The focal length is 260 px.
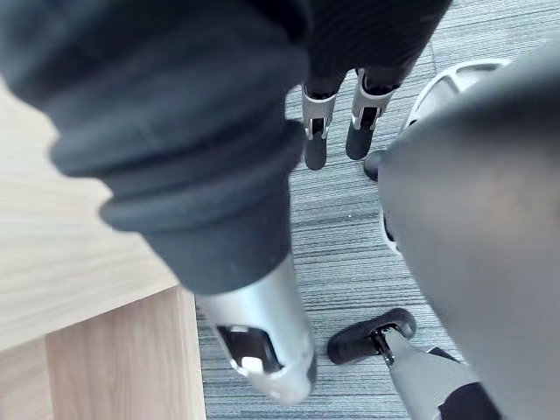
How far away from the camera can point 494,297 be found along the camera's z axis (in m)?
0.085

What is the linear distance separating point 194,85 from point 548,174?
0.089 meters

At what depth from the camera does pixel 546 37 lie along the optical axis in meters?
0.493

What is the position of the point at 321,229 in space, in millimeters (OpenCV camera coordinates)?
(107, 20, 575)

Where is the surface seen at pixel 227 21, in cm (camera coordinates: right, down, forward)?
(-0.5, -2.3, 3.1)

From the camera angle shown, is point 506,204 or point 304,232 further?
point 304,232

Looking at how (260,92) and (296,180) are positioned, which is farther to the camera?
(296,180)

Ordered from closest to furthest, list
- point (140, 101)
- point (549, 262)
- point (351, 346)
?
point (140, 101) < point (549, 262) < point (351, 346)

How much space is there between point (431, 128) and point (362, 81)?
0.050 metres

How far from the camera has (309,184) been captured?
58.1cm

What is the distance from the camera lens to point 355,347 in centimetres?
53.0

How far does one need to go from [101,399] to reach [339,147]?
0.776 meters

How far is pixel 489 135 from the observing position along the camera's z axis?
0.260 ft

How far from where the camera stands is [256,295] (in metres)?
0.045

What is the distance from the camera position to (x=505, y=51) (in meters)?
0.507

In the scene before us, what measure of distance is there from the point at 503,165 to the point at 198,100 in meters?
0.088

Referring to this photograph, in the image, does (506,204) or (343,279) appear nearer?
(506,204)

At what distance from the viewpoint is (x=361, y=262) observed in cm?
55.7

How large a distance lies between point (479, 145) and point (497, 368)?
77mm

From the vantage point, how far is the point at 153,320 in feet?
1.911

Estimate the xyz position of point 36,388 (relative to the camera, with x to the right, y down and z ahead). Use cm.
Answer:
(-53.1, 37.9, 58.4)

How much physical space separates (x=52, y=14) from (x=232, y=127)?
0.033 m

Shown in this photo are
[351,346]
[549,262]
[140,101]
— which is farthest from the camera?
[351,346]
